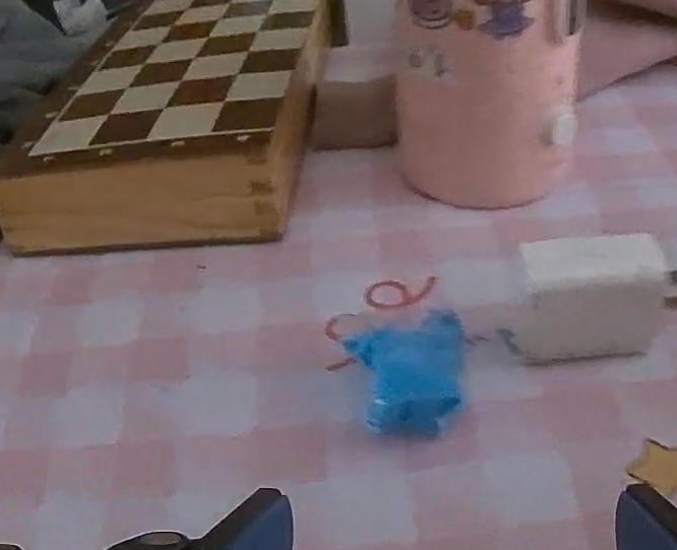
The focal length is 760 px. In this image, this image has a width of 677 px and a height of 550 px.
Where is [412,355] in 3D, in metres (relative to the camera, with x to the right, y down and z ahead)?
(0.025, 0.028, 0.261)

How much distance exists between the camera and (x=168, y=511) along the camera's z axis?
0.815 ft

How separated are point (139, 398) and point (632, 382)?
0.190m

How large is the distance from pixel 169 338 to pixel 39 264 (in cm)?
10.2

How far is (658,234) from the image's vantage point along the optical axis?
333 millimetres

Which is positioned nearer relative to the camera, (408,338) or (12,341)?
(408,338)

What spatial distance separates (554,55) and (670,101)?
0.163 meters

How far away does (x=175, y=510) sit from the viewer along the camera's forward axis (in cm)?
24.8

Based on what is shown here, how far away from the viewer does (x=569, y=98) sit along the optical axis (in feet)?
1.099

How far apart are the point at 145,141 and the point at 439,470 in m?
0.201

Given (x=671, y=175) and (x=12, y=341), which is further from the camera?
(x=671, y=175)

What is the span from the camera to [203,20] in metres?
0.467

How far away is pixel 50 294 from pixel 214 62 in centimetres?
15.4

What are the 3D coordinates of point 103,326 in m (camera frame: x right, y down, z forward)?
(-0.104, 0.022, 0.324)

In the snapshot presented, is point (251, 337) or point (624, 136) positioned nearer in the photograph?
point (251, 337)

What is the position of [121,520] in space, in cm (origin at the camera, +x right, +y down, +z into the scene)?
(-7.7, 8.3, 24.7)

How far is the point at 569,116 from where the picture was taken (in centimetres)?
33.8

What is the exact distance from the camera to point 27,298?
1.137ft

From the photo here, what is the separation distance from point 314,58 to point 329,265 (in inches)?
6.69

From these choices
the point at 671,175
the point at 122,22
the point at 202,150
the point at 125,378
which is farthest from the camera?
the point at 122,22

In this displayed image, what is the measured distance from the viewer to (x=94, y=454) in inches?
10.67

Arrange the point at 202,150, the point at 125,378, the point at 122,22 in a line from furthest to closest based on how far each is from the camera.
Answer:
the point at 122,22
the point at 202,150
the point at 125,378

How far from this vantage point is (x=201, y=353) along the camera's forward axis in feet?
1.002
